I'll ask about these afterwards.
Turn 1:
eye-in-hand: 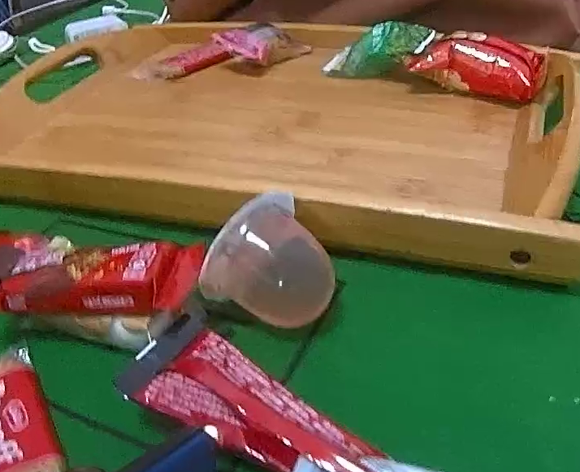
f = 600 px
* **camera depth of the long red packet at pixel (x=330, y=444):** 14.5 centimetres
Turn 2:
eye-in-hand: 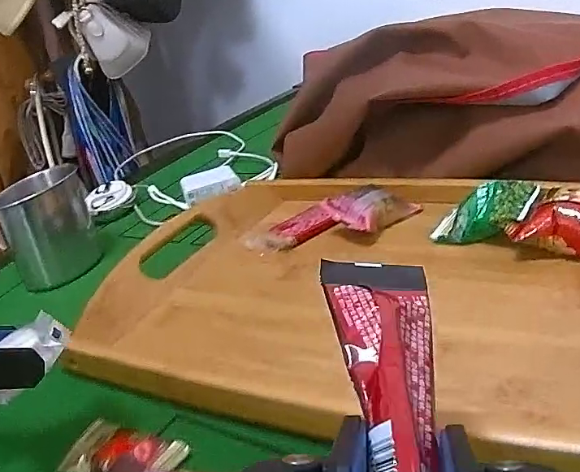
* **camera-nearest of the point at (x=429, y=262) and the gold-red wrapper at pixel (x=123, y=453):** the gold-red wrapper at pixel (x=123, y=453)
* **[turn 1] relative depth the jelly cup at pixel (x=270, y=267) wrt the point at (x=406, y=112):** -14.5 centimetres
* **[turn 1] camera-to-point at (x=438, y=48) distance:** 35.5 centimetres
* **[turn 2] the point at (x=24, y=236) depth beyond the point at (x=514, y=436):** 30.3 centimetres
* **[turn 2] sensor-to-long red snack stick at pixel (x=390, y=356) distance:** 14.7 centimetres
